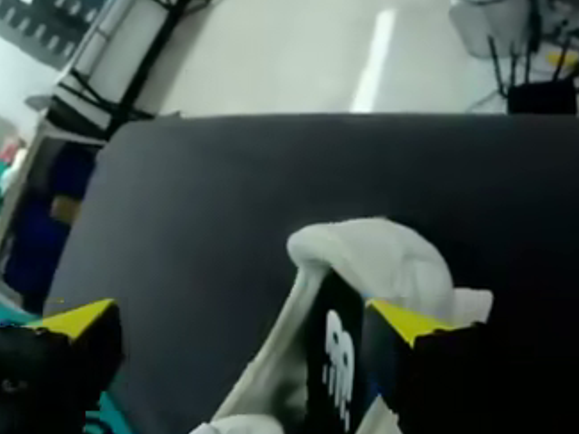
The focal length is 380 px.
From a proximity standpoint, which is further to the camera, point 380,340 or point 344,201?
point 344,201

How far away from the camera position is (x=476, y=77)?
0.941 metres

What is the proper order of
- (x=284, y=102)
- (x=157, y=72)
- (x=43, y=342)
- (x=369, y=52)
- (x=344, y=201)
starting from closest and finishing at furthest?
(x=43, y=342) → (x=344, y=201) → (x=369, y=52) → (x=284, y=102) → (x=157, y=72)

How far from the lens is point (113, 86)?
275.4 cm

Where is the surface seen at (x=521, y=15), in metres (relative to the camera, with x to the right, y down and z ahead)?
(0.581, -0.453, 0.687)

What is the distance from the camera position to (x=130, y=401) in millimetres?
375

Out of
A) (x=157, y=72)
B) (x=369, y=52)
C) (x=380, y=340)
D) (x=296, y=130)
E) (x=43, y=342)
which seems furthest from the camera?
(x=157, y=72)

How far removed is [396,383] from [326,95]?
1.500 metres

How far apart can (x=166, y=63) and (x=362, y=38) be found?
6.316 feet

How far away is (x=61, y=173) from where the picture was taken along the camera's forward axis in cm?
219.0

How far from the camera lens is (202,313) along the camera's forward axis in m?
0.352

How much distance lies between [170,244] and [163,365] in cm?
14.4

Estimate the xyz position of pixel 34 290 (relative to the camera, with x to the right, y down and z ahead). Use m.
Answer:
(-1.755, 0.588, 2.181)

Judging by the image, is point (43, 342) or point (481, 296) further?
point (481, 296)

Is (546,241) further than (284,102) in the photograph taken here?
No

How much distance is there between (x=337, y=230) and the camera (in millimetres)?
146

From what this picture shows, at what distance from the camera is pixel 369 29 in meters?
1.424

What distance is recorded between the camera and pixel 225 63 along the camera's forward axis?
213.2 centimetres

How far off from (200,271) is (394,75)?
115.3 centimetres

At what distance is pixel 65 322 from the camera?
0.276ft

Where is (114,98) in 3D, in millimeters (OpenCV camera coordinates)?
(-1458, -973, 2798)

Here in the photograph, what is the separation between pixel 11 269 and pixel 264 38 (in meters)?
2.233

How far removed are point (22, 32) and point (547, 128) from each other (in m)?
2.674
